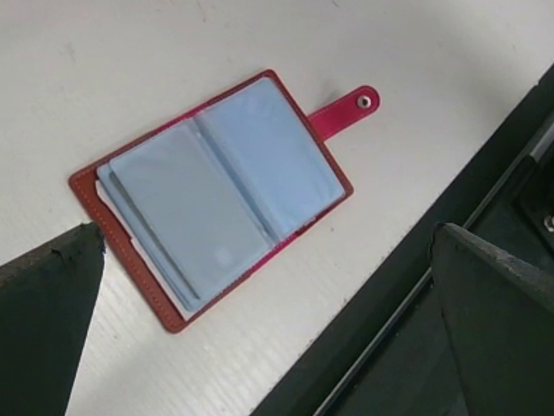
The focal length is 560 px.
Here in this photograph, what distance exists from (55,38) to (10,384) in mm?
259

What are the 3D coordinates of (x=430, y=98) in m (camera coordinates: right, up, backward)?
(0.126, 0.090, -0.449)

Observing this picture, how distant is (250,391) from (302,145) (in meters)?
0.15

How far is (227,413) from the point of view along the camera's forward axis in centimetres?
30.8

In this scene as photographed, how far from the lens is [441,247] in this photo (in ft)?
0.47

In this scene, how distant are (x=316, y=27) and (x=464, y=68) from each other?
15.4 cm

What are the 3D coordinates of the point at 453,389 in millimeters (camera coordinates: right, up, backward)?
(119, -122, -382)

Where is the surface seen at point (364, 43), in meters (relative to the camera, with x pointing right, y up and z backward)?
(0.069, 0.130, -0.428)

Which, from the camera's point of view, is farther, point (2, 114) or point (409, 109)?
point (409, 109)

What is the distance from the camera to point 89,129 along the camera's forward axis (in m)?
0.31

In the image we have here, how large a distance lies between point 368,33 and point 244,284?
22.9 cm

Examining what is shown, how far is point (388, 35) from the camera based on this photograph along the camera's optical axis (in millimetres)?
443

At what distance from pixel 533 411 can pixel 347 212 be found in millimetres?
286

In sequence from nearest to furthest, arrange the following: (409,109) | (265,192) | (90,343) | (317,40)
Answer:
(90,343) < (265,192) < (317,40) < (409,109)

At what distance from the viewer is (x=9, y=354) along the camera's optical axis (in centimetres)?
9.8

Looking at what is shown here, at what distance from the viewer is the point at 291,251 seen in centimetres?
35.1

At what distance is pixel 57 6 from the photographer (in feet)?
1.03

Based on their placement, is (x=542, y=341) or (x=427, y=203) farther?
(x=427, y=203)

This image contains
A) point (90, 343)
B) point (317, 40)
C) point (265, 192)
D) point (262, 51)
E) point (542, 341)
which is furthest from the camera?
point (317, 40)

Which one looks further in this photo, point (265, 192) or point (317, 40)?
point (317, 40)

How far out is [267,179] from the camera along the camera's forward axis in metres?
0.34

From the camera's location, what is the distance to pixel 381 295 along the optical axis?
1.247ft

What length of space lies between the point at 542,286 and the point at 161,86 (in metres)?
0.28
